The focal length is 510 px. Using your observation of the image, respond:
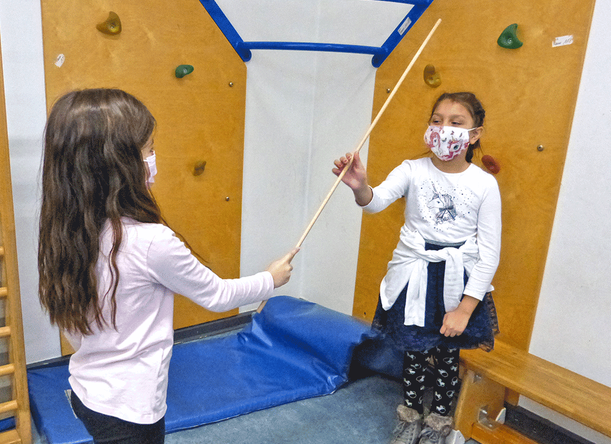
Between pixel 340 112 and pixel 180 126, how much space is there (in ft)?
2.67

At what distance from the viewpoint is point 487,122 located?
6.61 ft

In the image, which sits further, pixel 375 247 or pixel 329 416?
pixel 375 247

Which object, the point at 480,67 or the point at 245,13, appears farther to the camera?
the point at 245,13

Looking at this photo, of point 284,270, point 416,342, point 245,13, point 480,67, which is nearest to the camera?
point 284,270

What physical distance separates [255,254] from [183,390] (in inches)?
34.9

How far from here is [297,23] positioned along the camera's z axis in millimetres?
2582

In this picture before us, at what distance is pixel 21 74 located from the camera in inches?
73.9

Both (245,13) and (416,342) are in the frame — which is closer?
(416,342)

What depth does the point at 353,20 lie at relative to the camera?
2.47 m

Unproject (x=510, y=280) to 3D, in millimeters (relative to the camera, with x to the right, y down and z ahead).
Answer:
(803, 231, 1993)

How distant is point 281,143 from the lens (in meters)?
2.69

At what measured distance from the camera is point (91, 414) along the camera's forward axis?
1.06 m

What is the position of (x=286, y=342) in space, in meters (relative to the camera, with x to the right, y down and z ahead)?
(-0.09, 0.58, 2.42)

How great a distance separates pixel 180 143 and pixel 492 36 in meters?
1.38

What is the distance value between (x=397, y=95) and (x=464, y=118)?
737mm

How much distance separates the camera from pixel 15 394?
1.76 metres

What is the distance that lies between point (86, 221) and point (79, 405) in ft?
1.39

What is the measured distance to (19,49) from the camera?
6.08ft

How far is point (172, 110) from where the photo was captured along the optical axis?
2.26m

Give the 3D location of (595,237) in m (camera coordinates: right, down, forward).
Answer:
(1.01, 0.05, 1.78)

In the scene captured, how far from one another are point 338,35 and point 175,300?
1536 mm

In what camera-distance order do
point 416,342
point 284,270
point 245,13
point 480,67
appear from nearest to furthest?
point 284,270 → point 416,342 → point 480,67 → point 245,13
